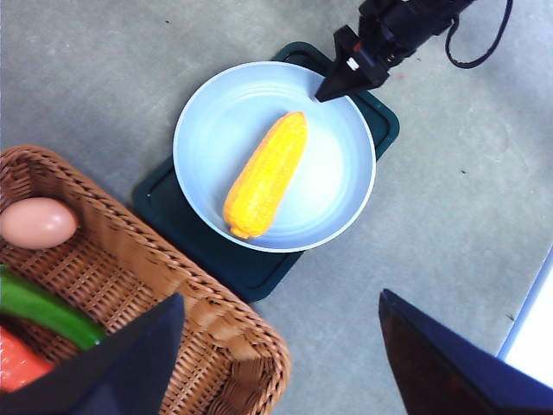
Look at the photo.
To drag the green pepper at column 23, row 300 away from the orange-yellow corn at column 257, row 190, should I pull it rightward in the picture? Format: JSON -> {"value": "no"}
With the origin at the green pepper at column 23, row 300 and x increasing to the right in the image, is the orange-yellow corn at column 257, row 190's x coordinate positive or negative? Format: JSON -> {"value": "positive"}
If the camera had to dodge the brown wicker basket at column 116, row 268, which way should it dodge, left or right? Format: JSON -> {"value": "right"}
